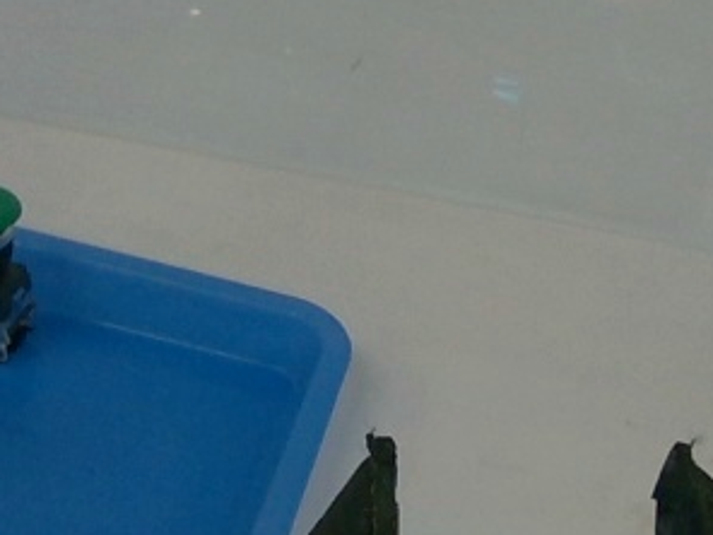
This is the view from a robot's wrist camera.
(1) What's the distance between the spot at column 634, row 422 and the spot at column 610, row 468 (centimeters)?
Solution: Approx. 3.9 centimeters
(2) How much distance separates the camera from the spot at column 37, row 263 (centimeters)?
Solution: Approx. 48.4 centimeters
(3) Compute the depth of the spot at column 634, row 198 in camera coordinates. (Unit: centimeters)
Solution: Approx. 65.1 centimeters
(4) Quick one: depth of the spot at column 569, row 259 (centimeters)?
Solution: Approx. 60.7 centimeters
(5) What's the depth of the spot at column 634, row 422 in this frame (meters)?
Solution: Approx. 0.490 meters
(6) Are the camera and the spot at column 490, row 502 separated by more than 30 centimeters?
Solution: Yes
